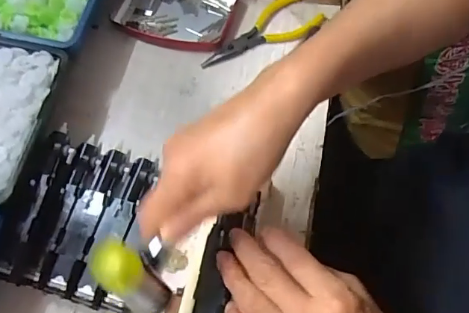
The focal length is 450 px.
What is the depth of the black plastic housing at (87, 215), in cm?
36.7
